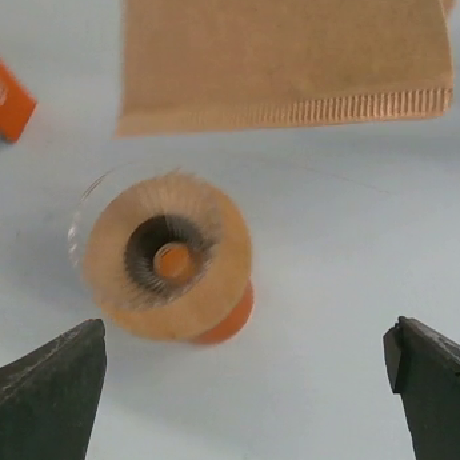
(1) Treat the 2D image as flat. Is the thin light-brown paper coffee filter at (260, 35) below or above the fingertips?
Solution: above
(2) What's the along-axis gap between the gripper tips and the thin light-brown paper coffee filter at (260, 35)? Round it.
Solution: 3 in
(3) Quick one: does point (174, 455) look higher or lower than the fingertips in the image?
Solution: lower
